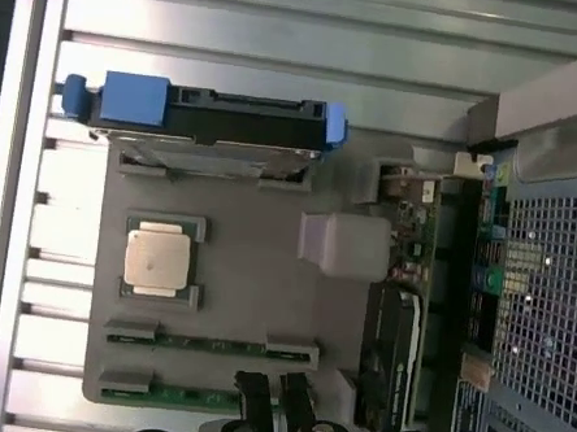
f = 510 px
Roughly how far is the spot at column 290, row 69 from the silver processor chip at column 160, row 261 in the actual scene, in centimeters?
16.8 cm.
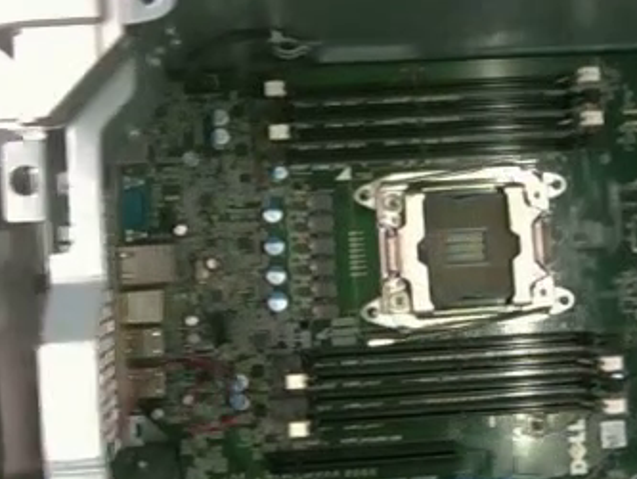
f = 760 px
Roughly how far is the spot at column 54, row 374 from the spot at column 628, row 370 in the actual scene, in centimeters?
28.3 cm.
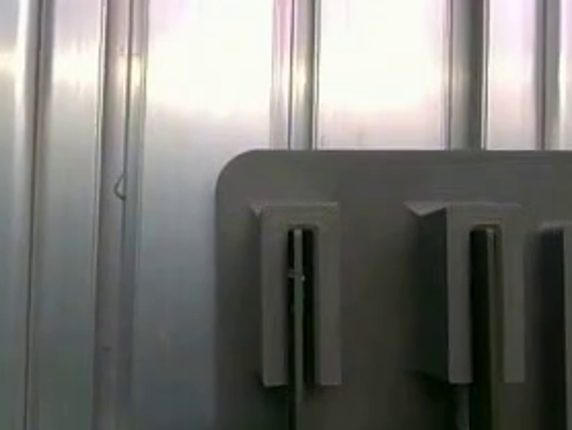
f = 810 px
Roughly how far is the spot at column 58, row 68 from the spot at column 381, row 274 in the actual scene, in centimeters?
8.8 cm.
